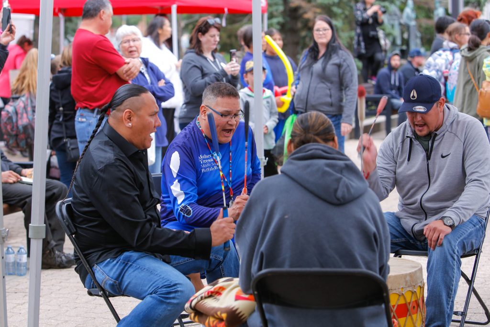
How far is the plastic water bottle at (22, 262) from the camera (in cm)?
532.4
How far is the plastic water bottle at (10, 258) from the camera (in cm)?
538.7
